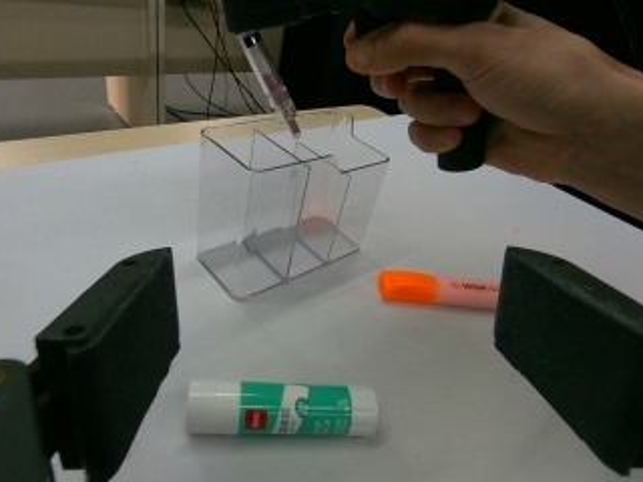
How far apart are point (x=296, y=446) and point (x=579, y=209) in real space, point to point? Approximately 465 millimeters
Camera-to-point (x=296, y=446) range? Approximately 225 millimeters
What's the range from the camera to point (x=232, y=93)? Approximately 1986 millimeters
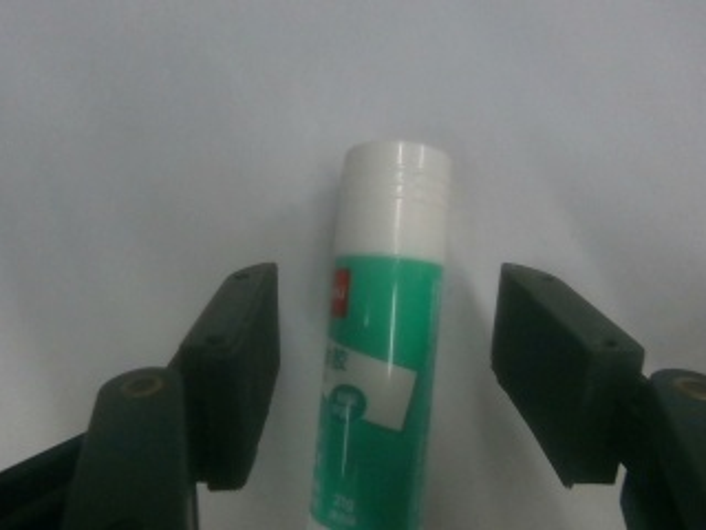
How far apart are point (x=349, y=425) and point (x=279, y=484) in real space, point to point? Approximately 37 millimeters
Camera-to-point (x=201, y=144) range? Approximately 136 millimeters
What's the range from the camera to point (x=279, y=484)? Approximately 122 millimeters
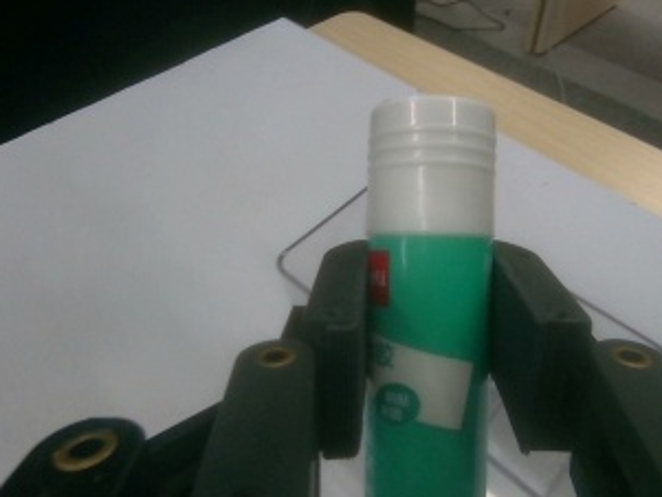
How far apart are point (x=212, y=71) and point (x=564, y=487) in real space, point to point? Approximately 437 millimeters
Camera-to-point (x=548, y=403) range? Approximately 66 millimeters
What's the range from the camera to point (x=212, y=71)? Approximately 466 millimeters
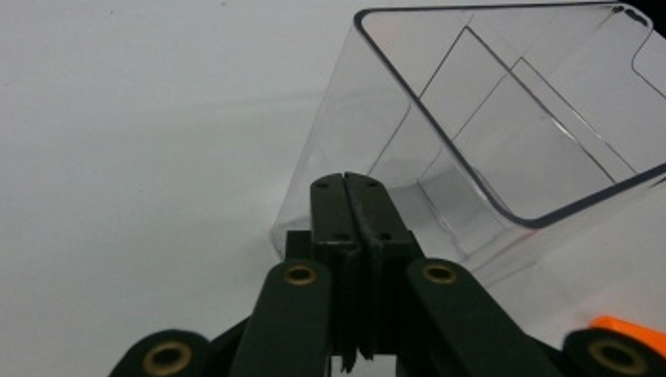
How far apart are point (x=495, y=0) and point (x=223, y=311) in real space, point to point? Approximately 373 millimeters
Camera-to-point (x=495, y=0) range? Approximately 385 millimeters
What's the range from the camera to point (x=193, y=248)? Approximately 160 millimeters
